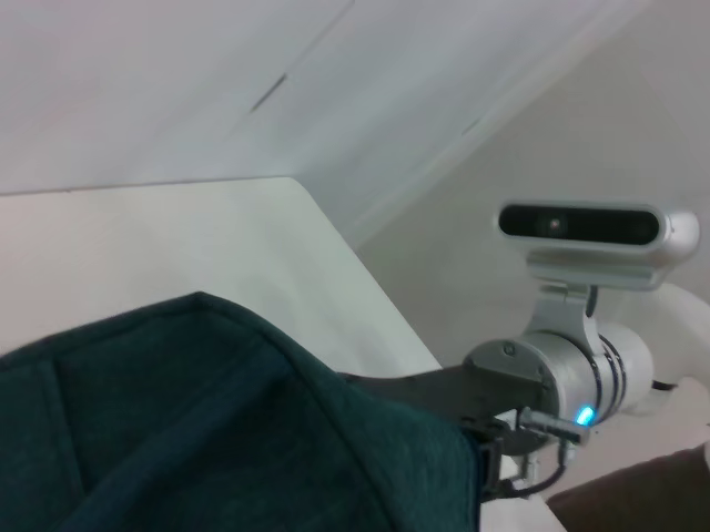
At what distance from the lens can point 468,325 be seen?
1.80 meters

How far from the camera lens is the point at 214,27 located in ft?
1.47

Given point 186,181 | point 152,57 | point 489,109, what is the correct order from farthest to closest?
point 489,109
point 186,181
point 152,57

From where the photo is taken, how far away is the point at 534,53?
1127 mm

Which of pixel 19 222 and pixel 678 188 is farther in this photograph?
pixel 678 188

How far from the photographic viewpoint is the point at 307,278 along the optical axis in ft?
2.35

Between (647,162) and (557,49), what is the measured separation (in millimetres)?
487

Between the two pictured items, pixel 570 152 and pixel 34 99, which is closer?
pixel 34 99

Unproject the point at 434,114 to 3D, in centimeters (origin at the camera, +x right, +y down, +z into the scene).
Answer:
(13.4, -24.1, 105.1)

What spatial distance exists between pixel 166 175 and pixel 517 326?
132.7 centimetres

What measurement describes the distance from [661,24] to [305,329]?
1.26m

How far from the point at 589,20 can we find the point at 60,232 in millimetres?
1008

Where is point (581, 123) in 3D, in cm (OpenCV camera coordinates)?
(54.8, -34.2, 159.7)

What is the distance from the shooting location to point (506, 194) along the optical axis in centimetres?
169.1

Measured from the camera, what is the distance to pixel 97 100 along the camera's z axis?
1.429 feet

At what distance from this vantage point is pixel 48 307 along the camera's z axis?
0.44 metres

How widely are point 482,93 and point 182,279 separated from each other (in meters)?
0.74

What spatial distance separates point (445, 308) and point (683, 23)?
860 millimetres

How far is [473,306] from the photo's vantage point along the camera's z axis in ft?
5.87

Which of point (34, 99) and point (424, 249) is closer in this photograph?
point (34, 99)

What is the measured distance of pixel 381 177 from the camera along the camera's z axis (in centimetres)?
120.7

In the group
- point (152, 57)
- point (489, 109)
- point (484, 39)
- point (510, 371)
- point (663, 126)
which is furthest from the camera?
point (663, 126)

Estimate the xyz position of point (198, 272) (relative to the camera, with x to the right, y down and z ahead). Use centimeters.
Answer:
(-12.8, 0.2, 57.9)
